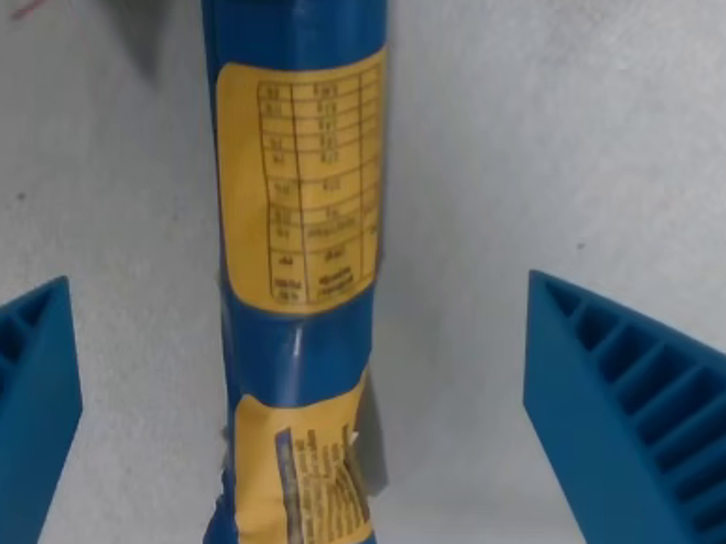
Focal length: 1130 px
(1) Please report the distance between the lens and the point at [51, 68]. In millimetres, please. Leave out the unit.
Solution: 233
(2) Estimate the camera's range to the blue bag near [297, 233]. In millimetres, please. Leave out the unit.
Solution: 214
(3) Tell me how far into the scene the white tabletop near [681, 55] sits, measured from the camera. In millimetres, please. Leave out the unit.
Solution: 242
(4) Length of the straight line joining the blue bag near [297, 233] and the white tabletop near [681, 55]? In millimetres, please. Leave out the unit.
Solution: 92
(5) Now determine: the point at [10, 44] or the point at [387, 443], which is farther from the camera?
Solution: point at [387, 443]
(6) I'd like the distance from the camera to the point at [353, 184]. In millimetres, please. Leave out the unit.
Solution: 214
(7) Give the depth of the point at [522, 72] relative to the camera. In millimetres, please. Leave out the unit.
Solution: 241
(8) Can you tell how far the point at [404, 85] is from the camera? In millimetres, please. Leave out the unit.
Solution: 240
